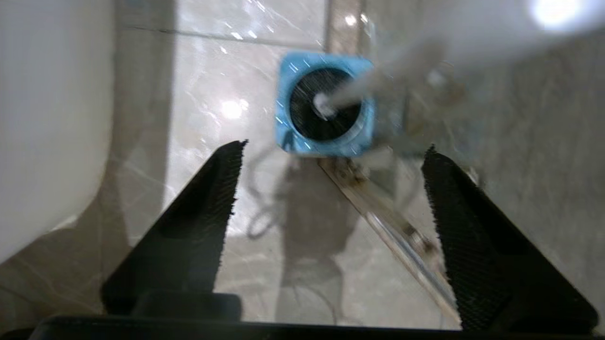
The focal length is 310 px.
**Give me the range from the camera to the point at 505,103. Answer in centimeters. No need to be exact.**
Somewhere near 49 cm.

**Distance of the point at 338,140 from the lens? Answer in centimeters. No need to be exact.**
30 cm from the camera.

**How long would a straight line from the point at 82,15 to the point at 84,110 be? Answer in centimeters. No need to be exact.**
11 cm

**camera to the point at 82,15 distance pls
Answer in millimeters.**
Roughly 363 mm.

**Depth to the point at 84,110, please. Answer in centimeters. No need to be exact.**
Around 38 cm.

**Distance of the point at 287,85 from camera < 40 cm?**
Yes

